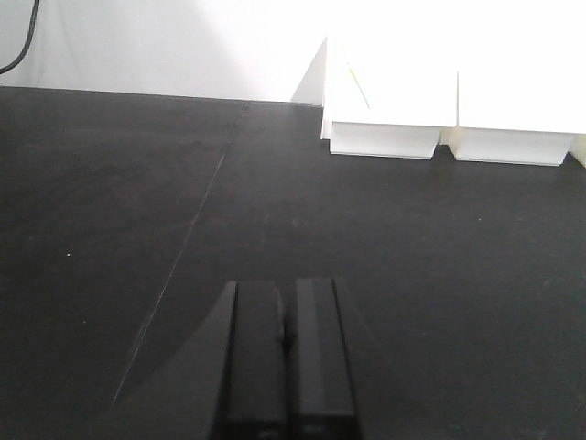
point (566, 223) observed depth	46.7 centimetres
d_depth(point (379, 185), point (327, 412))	44.7 centimetres
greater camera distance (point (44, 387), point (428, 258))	point (428, 258)
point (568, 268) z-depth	40.3 centimetres
